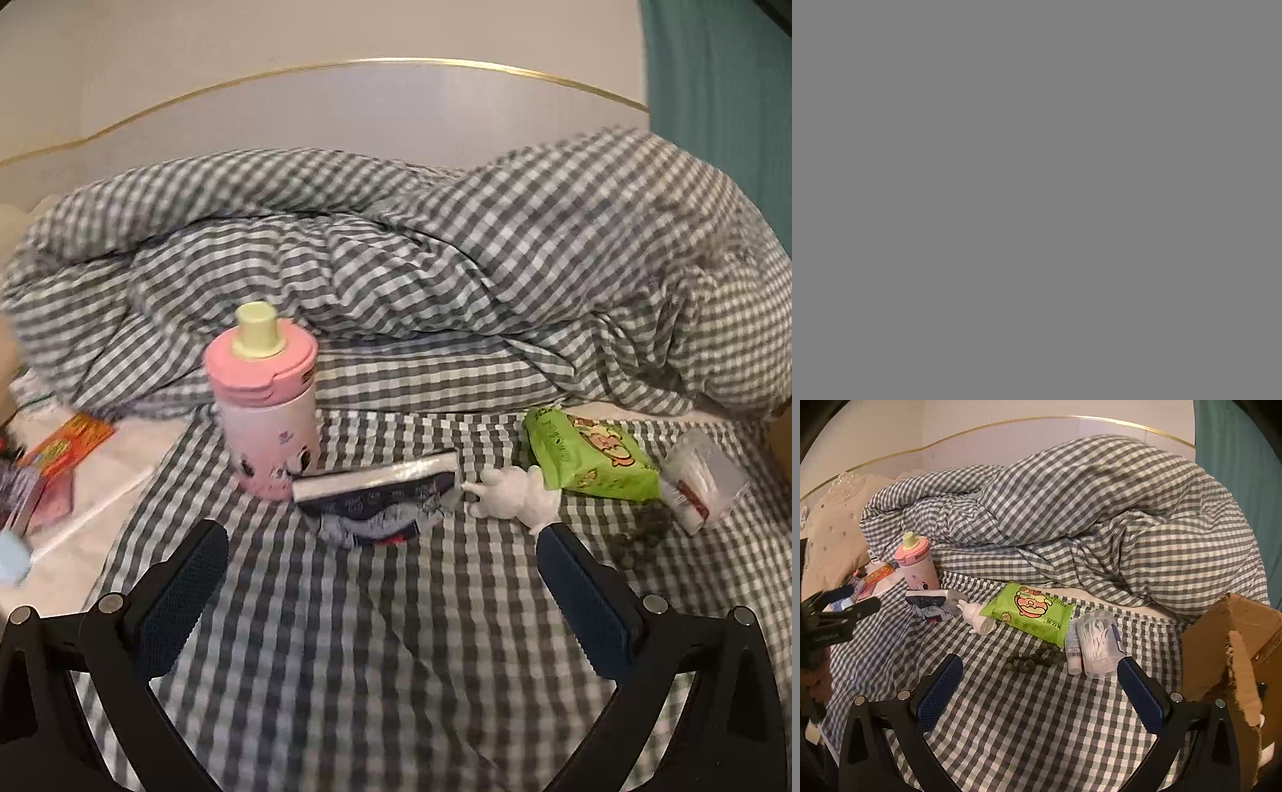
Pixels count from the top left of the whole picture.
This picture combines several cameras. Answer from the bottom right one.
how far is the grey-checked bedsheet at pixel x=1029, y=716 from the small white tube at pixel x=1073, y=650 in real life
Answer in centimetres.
Around 11.8 cm.
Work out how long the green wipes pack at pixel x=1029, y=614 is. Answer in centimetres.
Around 13.1 cm.
